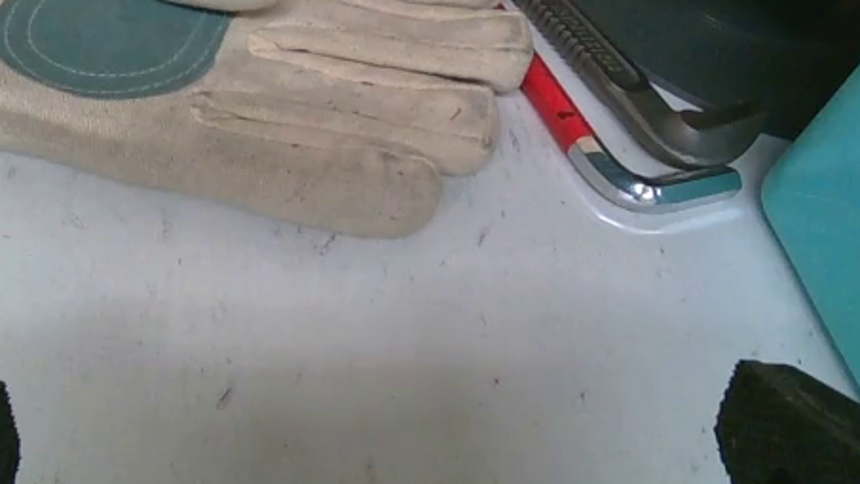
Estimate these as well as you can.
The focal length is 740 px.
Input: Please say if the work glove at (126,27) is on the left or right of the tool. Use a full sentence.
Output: With the gripper as reference, the work glove at (126,27) sits to the left.
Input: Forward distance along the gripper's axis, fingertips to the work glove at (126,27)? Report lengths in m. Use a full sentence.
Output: The axial distance from the jaws to the work glove at (126,27) is 0.147 m.
